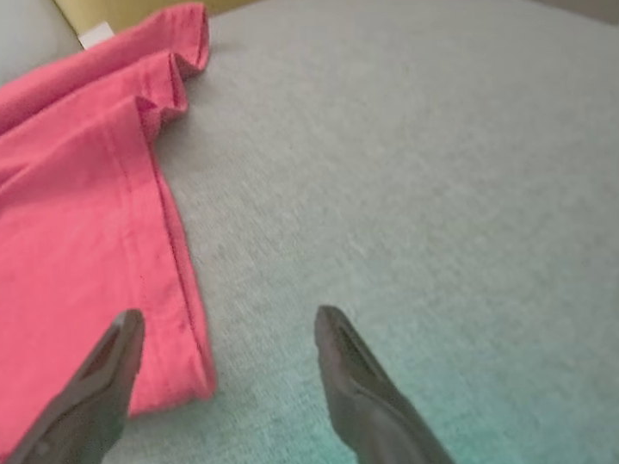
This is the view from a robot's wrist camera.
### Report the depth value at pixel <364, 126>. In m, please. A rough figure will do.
0.23 metres

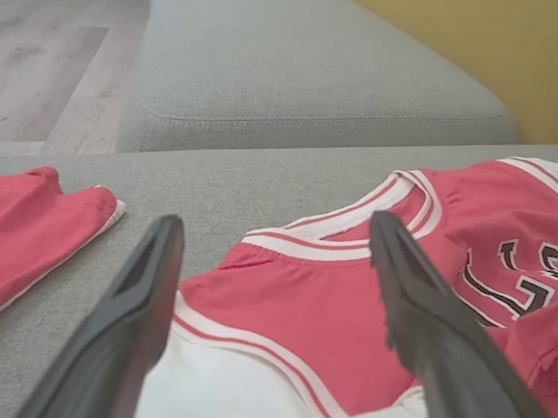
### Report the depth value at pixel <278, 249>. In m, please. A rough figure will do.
0.28 metres

